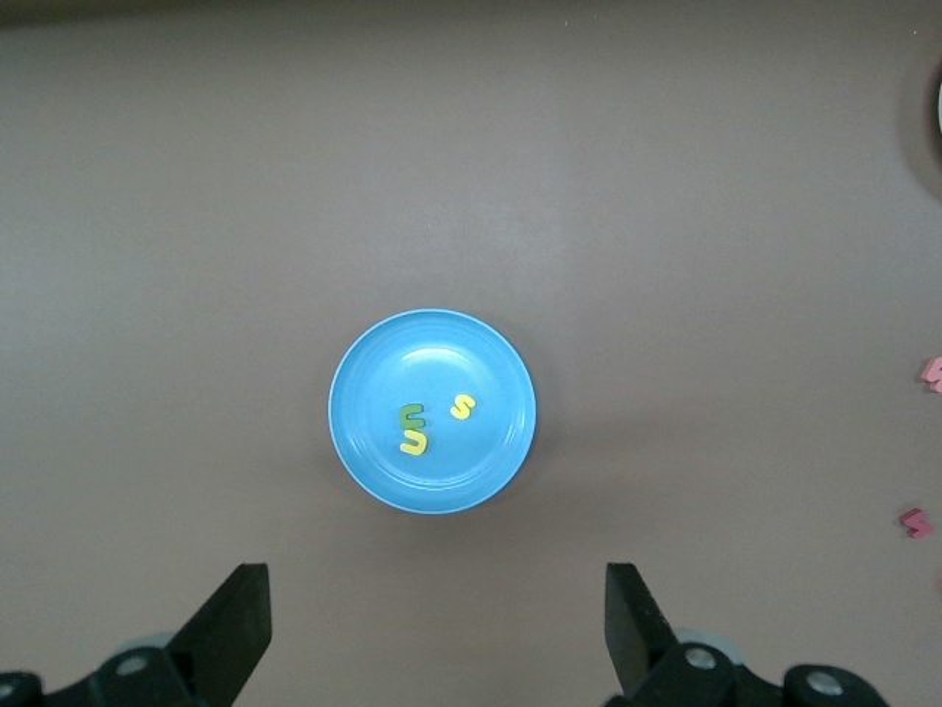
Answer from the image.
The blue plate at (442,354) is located 0.40 m from the end effector's fingertips.
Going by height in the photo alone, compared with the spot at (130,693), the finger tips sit higher.
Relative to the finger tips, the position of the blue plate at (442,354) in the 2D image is higher.
